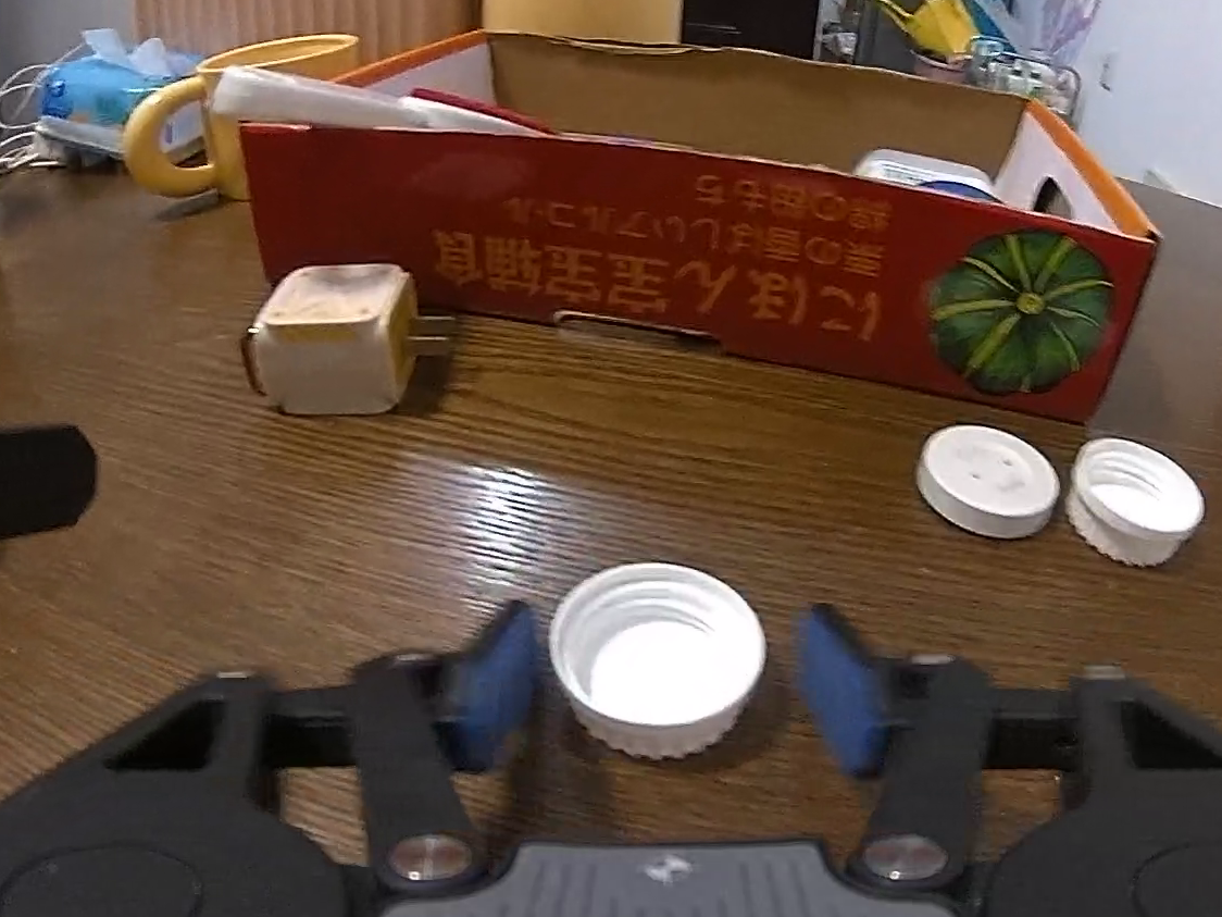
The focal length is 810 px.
How wide does the hand have to open to take the upturned white cap in meters? Use a full sentence. -> The upturned white cap has a width of 0.039 metres.
Which one's nearer, the red box or the plug adapter? Use a full sentence. -> In this photo, of the red box and the plug adapter, the one closer to the camera is the plug adapter.
Can you measure the red box @ (670,276) to the plug adapter @ (338,342) in meters? Use a full sentence. -> As the crow flies, the red box to the plug adapter is 0.107 metres.
How far away from the viewer does the upturned white cap sit in meters? Use a full sentence. -> The distance from the camera to the upturned white cap is 0.143 metres.
